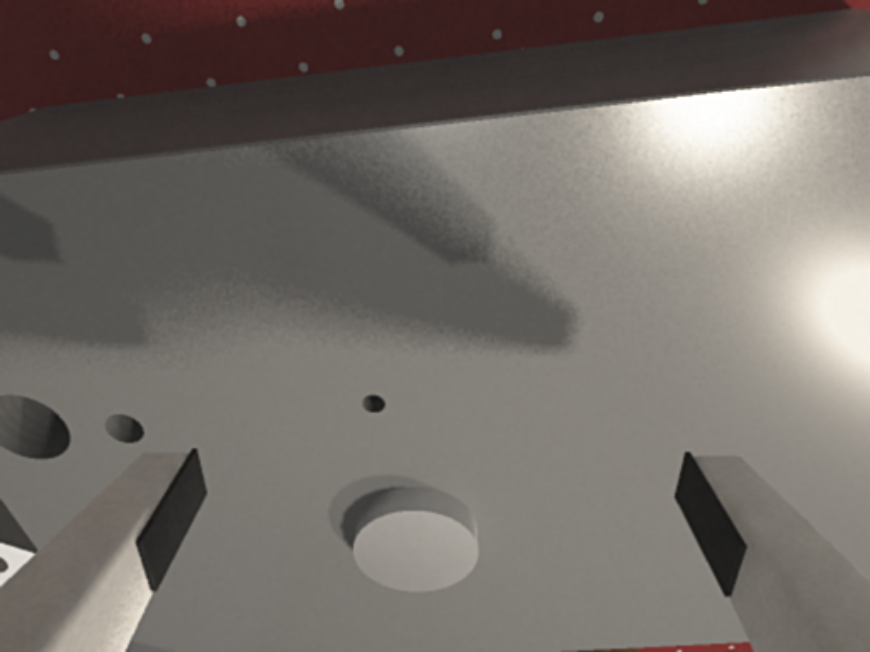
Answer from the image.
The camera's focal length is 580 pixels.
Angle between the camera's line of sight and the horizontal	58 deg
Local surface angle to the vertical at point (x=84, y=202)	90 deg
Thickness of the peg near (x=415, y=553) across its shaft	1 in
